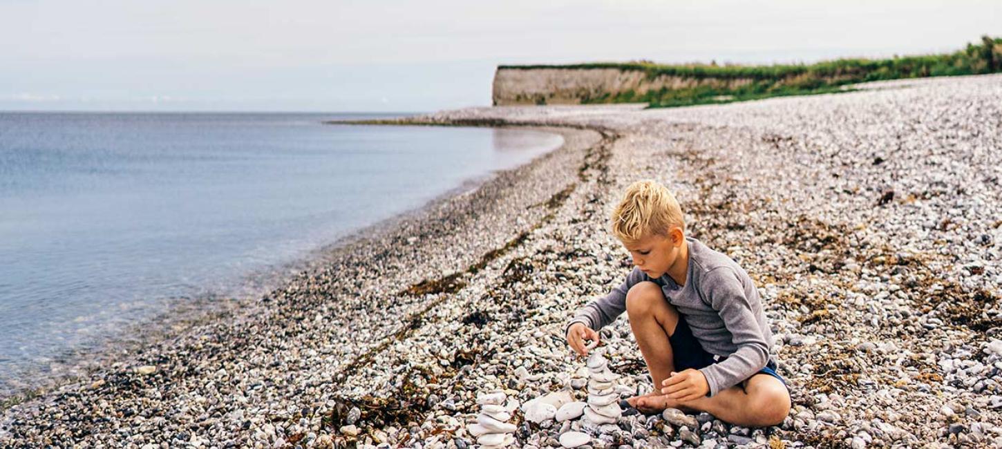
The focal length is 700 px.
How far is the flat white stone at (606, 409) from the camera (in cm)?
426.2
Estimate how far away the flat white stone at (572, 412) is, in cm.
441.0
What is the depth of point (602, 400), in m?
4.250
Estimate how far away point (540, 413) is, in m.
4.430
